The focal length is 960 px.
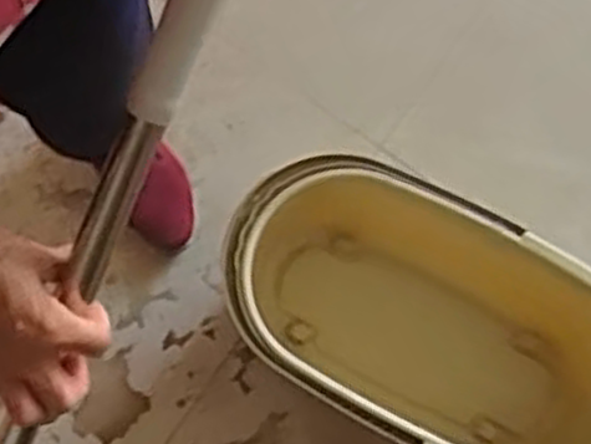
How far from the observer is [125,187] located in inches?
22.78

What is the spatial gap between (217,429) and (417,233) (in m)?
0.352

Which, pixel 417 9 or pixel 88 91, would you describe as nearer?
pixel 88 91

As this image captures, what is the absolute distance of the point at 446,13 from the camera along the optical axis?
4.769ft

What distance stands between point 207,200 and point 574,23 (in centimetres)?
59.5

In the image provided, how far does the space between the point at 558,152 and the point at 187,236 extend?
0.535 metres

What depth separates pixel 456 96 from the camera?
4.665 feet

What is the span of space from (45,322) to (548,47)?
1.037m

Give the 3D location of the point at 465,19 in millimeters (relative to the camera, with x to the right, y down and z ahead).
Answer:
(253, -303, 1449)

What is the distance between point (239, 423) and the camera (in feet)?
3.994

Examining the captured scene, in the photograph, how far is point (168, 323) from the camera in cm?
123.3

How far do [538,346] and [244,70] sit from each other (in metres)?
0.530

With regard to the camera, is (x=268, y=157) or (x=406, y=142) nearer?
(x=268, y=157)

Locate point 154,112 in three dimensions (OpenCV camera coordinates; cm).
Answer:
(-8.1, -6.3, 54.6)

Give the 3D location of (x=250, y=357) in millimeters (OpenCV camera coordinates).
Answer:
(-57, 173, 1231)

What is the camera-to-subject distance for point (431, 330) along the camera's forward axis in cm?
125.9

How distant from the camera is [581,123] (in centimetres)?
136.9

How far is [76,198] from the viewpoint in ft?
4.143

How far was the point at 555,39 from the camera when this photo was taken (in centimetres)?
140.3

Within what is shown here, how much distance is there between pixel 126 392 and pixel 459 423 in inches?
16.57

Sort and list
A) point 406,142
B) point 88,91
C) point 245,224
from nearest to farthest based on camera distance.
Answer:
point 88,91
point 245,224
point 406,142

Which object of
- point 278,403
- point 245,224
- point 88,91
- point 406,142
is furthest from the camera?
point 406,142

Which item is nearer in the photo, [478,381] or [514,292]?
[514,292]
